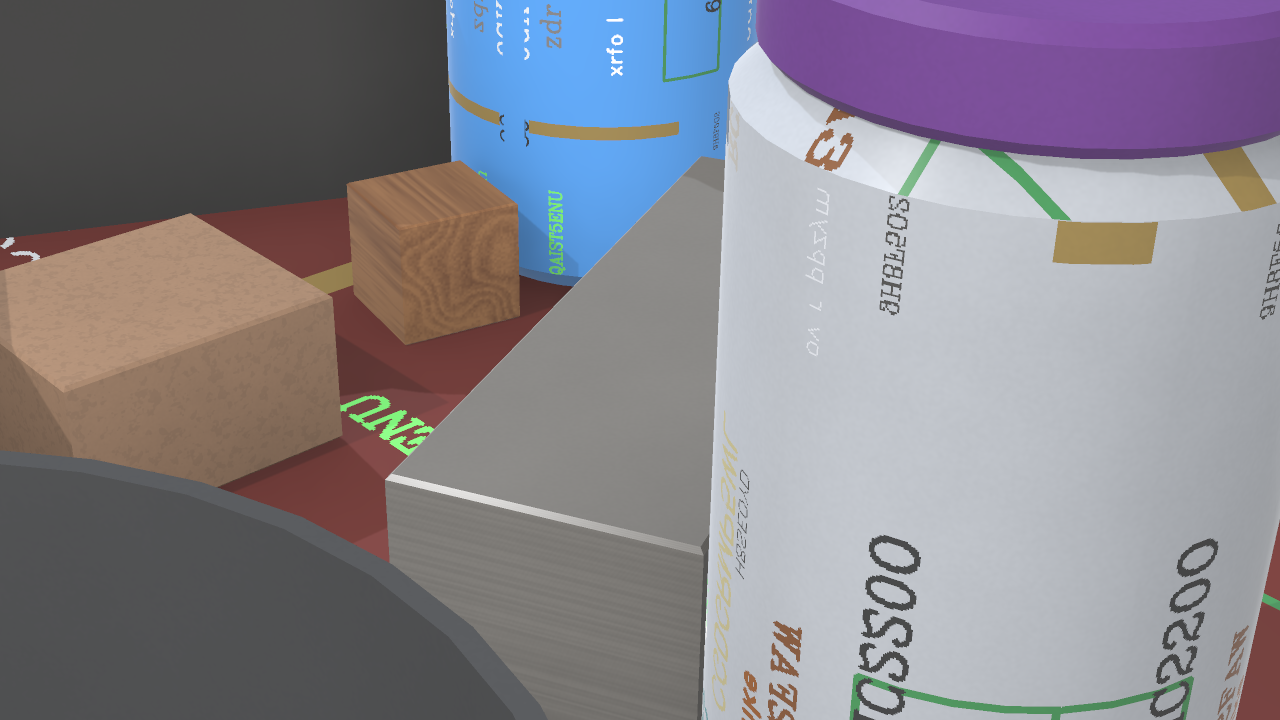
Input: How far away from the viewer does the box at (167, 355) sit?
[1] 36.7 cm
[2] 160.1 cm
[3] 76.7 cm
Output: 1
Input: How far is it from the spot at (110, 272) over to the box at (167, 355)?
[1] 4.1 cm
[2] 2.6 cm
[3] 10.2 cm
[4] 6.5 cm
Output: 1
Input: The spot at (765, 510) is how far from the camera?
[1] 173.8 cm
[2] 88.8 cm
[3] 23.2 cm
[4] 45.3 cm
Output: 3
